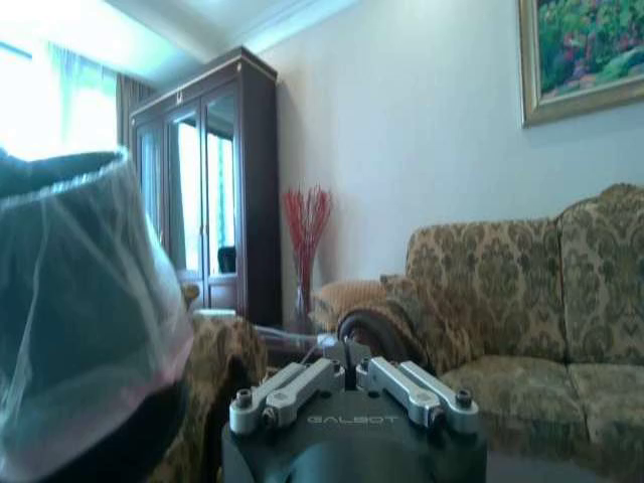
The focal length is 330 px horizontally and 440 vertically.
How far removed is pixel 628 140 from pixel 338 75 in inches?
70.24

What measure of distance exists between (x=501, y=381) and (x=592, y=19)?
1579 mm

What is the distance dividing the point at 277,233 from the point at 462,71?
1619mm

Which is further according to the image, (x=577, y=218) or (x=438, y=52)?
(x=438, y=52)

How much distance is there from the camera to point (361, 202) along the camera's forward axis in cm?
239.1

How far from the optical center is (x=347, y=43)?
8.210 ft

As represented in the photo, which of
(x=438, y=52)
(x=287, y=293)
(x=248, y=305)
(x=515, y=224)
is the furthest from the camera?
(x=287, y=293)

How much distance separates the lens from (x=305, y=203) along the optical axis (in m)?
2.61

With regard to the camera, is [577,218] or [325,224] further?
[325,224]

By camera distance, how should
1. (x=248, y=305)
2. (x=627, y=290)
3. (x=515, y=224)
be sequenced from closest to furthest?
(x=627, y=290), (x=515, y=224), (x=248, y=305)

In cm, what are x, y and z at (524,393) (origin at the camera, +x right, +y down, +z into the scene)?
(65.4, 36.3, 106.4)

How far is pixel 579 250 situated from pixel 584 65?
0.80 metres

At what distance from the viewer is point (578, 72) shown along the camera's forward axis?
1.74 m

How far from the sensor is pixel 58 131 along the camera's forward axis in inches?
114.57

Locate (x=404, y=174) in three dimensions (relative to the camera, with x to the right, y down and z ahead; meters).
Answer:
(0.537, -0.368, 2.233)

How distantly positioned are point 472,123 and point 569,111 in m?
0.48

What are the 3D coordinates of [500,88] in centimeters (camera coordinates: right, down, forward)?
(104.5, -70.8, 193.9)

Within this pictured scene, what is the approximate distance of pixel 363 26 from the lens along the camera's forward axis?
2434 millimetres

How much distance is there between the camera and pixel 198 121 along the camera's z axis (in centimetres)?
272.2

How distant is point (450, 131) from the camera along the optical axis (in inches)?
82.04

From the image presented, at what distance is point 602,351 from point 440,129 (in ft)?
4.10

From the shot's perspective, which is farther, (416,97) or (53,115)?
(53,115)

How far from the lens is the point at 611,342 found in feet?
4.42
